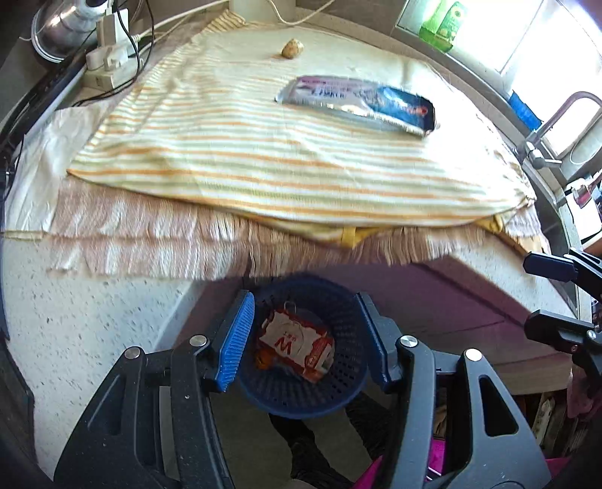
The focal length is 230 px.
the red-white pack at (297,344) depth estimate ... 46.3 cm
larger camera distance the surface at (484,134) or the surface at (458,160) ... the surface at (484,134)
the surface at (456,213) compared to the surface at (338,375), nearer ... the surface at (456,213)
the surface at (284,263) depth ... 16.4 cm
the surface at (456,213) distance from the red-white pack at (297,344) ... 41.0 cm
